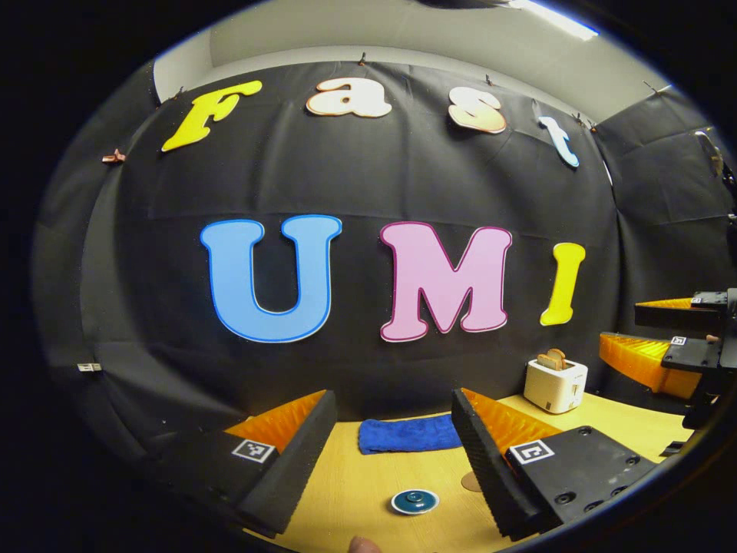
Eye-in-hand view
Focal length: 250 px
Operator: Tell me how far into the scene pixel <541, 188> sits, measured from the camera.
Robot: Roughly 543 mm.
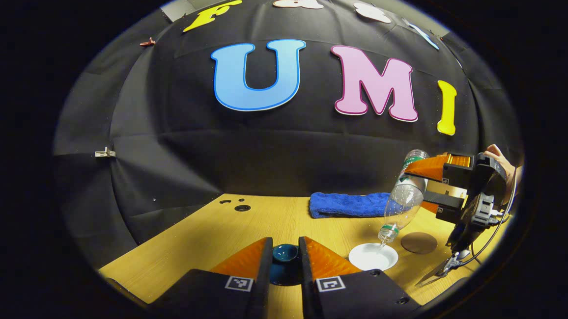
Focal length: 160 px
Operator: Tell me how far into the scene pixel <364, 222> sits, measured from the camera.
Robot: Roughly 340 mm.
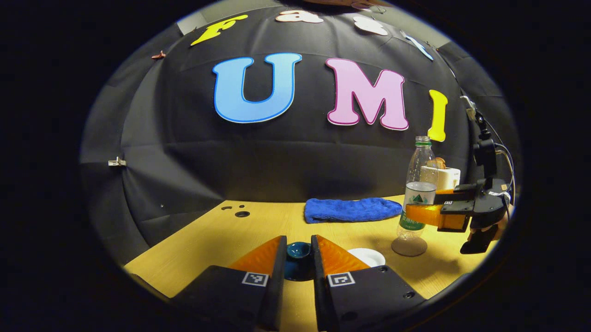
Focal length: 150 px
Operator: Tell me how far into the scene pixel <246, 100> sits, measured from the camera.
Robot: Roughly 398 mm.
